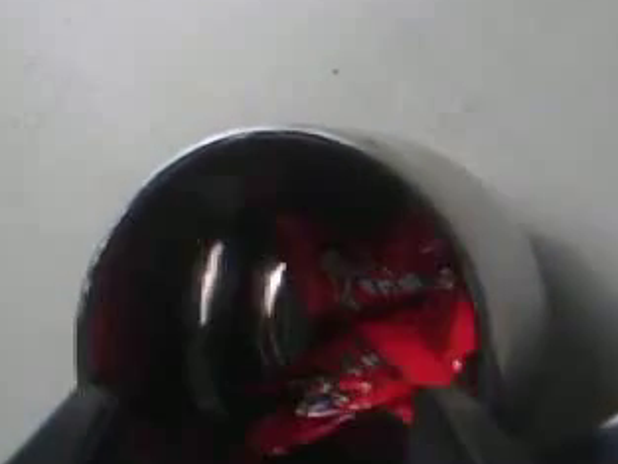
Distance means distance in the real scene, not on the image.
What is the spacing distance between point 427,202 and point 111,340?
58 millimetres

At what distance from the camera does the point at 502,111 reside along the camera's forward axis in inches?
8.17

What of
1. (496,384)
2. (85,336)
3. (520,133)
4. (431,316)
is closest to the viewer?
(496,384)

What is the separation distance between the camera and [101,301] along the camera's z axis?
15.5 centimetres

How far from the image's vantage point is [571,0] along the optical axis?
203mm

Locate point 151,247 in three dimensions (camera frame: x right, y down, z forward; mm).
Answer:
(-27, 3, 163)

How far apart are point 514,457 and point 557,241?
0.363ft

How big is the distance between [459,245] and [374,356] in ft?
0.199

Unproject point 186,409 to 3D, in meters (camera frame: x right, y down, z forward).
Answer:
(-0.022, 0.032, 0.173)

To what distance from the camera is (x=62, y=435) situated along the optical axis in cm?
10.0

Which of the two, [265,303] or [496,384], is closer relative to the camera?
[496,384]

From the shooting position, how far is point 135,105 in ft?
0.779

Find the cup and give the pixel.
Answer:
(508, 269)

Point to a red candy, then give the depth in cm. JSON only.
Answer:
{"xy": [374, 334], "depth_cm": 18.8}

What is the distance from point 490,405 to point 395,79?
102 mm

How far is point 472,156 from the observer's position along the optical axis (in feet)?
0.686

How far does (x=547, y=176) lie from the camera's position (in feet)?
0.670

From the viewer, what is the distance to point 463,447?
0.100m

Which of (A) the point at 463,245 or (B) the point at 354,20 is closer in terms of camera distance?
(A) the point at 463,245
